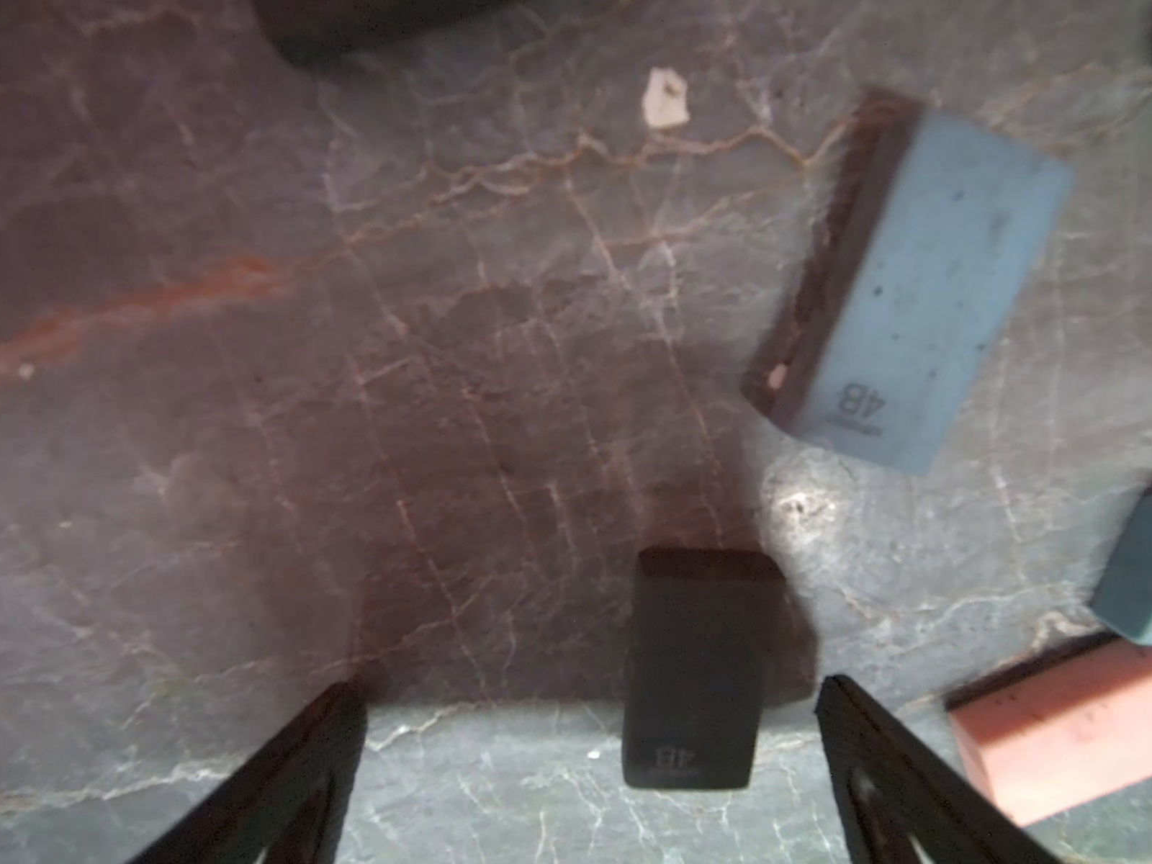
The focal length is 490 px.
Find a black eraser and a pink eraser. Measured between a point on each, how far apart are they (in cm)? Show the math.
Black eraser: at (707, 595), depth ≈ 8.2 cm
Pink eraser: at (1110, 718), depth ≈ 9.3 cm
Difference in the image plane ≈ 8.4 cm
Depth difference = 9.3 − 8.2 = 1.1 cm
Total distance = √(difference in the image plane² + depth difference²) = √(8.4² + 1.1²) = 8.5 cm
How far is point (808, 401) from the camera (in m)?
0.073
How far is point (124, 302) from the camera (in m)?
0.074
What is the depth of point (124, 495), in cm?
8.3
